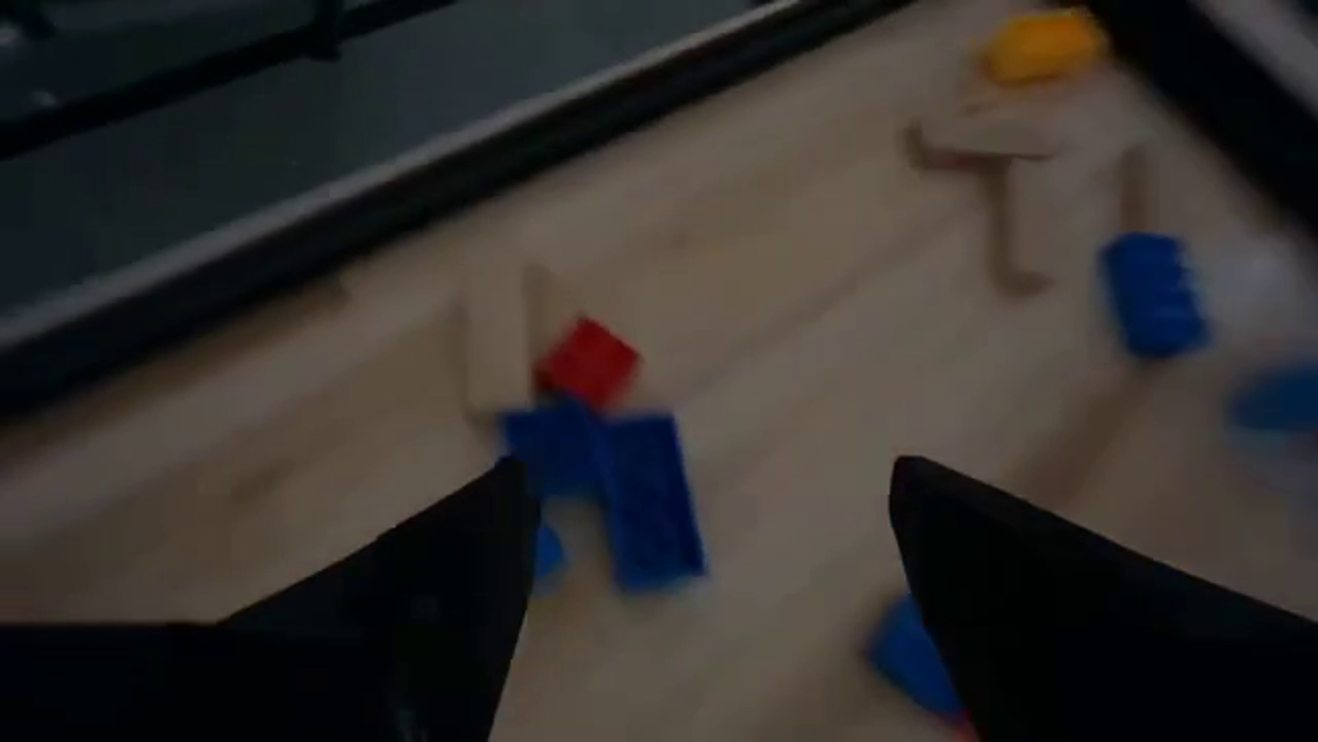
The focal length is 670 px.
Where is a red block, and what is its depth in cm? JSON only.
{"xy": [587, 367], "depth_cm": 26.8}
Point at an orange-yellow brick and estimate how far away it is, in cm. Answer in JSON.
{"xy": [1051, 44], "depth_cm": 40.1}
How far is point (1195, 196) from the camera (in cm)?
40.6
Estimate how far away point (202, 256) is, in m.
0.261
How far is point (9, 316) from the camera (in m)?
0.243
